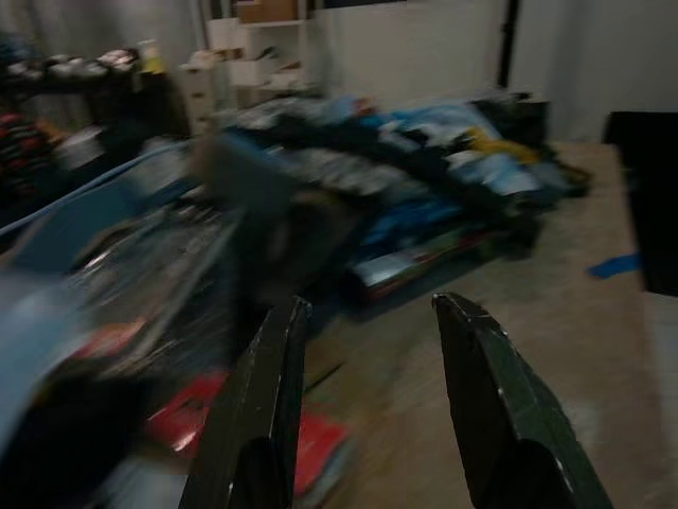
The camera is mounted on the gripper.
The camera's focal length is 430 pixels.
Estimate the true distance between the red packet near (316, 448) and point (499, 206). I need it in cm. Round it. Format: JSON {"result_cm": 26}
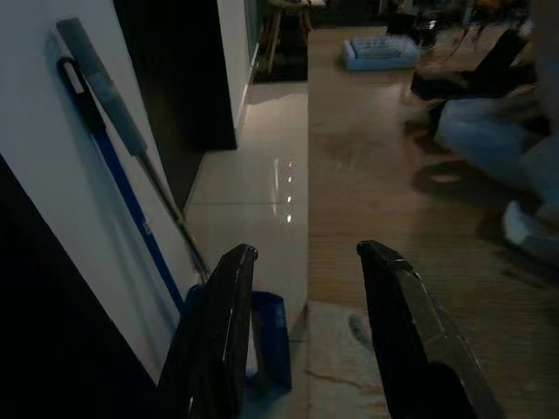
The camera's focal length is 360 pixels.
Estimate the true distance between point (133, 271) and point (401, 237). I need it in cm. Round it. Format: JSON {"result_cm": 59}
